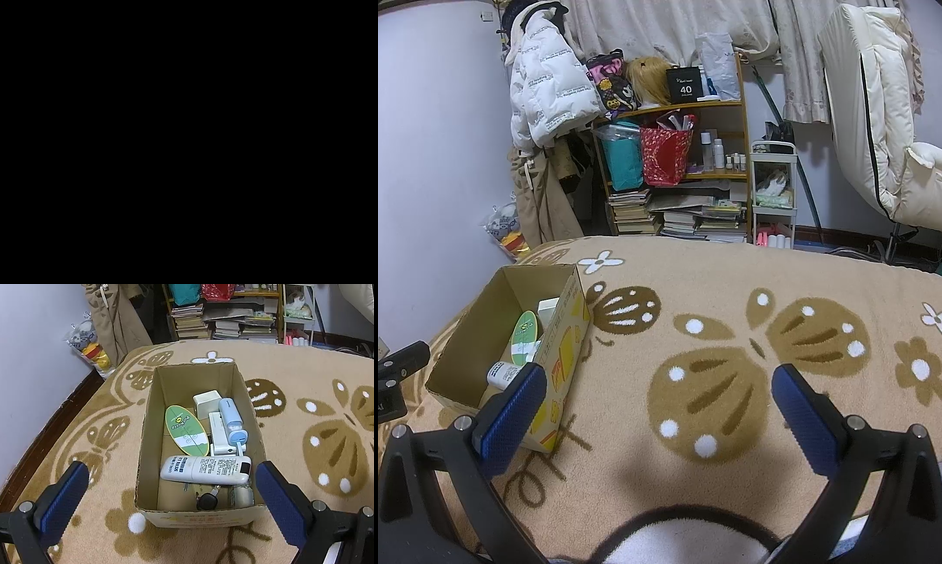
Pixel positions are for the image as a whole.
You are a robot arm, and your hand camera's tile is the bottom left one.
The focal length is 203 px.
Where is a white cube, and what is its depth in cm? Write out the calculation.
Location: (207, 403)
Opposite edges: (195, 409), (218, 402)
Span in the image = sqrt((218 - 195)^2 + (409 - 402)^2) = 24 px
Physical span ≈ 4.5 cm
Depth = focal length * physical span / span in the image = 203 * 4.5 / 24 = 38.1 cm
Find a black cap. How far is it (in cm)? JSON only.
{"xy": [207, 501], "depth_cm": 26.3}
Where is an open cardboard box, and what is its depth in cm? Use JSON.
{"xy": [149, 420], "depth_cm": 28.1}
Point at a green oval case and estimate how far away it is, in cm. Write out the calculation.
Location: (183, 430)
Opposite edges: (174, 440), (199, 423)
Span in the image = sqrt((199 - 174)^2 + (440 - 423)^2) = 30 px
Physical span ≈ 5.4 cm
Depth = focal length * physical span / span in the image = 203 * 5.4 / 30 = 36.5 cm
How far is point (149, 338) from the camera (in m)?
1.210
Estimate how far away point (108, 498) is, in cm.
31.0
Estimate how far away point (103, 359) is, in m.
1.217
